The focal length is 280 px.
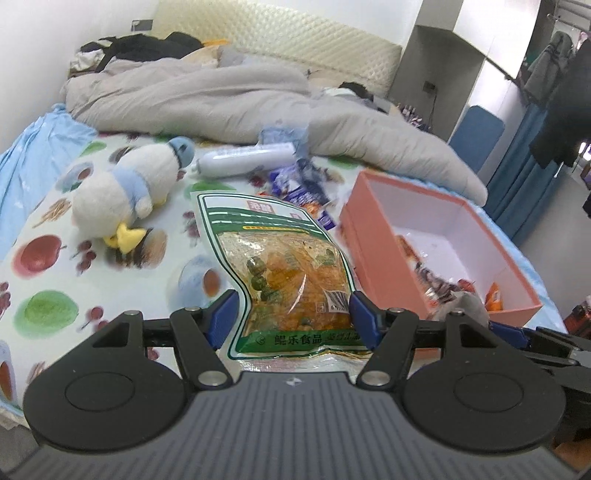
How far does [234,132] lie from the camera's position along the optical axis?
2.283ft

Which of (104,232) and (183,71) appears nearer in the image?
(104,232)

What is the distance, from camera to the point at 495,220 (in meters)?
2.033

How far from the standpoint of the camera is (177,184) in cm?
53.5

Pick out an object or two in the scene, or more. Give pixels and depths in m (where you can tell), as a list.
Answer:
- plush duck [128,192]: 0.345 m
- fruit-print sheet [48,280]
- green-edged snack bag [285,270]: 0.156 m

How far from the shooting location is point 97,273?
323mm

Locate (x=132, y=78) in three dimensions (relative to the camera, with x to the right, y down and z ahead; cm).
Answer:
(-57.1, -53.6, 73.3)

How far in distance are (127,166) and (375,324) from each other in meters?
0.430

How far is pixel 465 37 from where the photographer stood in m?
1.205

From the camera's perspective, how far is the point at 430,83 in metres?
1.842

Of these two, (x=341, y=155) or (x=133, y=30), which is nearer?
(x=341, y=155)

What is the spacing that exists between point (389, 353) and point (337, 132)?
80.2 cm

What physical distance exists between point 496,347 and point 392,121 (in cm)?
113.3

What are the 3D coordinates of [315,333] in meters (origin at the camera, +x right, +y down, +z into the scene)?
(0.011, 0.055, 0.141)

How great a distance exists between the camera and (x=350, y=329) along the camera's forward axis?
14.4cm

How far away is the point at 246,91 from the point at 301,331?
2.624ft

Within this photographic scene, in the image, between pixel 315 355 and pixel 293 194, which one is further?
pixel 293 194

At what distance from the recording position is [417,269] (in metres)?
0.485
